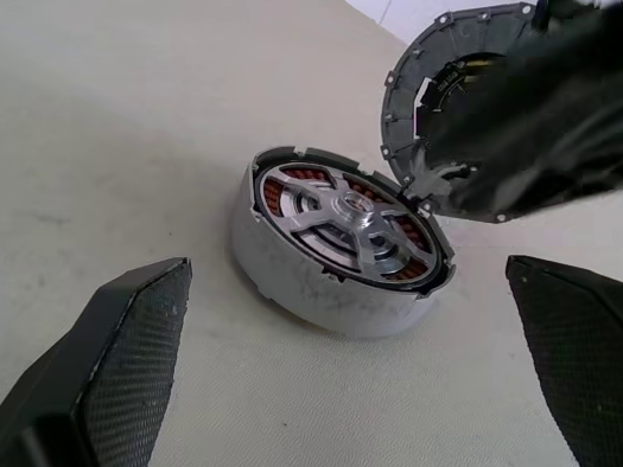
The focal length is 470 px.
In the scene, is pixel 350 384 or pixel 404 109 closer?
pixel 350 384

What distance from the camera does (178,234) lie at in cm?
17.9

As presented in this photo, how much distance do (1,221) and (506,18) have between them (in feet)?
0.576

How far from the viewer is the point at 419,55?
17.4 centimetres

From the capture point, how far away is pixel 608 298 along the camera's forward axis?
0.242 feet

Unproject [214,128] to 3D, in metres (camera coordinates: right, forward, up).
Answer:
(-0.053, 0.256, 0.058)

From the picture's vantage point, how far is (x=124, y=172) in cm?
19.4

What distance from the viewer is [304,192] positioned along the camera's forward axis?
19.0cm

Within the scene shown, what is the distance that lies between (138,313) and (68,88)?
0.647 ft

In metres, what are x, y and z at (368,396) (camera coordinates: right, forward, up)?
(0.019, 0.157, -0.055)

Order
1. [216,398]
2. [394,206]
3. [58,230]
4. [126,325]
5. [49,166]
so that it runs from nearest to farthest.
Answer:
[126,325] → [216,398] → [58,230] → [49,166] → [394,206]

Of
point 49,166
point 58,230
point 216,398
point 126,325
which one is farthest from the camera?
point 49,166

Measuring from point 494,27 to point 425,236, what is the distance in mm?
86

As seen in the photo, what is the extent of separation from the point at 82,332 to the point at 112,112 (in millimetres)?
187

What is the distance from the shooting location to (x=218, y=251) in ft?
0.595

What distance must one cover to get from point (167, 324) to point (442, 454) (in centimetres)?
10.6

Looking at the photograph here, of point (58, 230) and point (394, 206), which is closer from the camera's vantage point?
point (58, 230)

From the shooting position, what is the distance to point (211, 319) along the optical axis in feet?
0.505

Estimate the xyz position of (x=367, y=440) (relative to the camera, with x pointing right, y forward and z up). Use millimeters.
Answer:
(17, 143, -63)

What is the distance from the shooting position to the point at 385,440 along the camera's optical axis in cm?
14.6

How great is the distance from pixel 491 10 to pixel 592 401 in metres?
0.126

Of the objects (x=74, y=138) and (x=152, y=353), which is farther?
(x=74, y=138)

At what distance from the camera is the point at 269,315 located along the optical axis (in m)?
0.167
